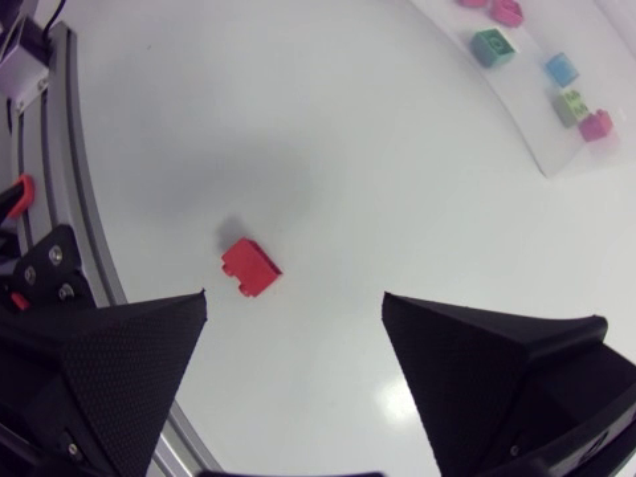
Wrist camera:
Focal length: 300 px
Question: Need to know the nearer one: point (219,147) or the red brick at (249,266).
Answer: red brick at (249,266)

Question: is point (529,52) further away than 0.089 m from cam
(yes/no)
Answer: Yes.

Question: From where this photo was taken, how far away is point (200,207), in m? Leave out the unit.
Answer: 0.205

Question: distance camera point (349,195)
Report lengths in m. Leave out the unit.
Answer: 0.207

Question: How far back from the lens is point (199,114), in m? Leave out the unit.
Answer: 0.211

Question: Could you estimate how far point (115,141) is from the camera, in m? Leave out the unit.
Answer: 0.209

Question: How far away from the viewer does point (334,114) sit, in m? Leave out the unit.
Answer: 0.212

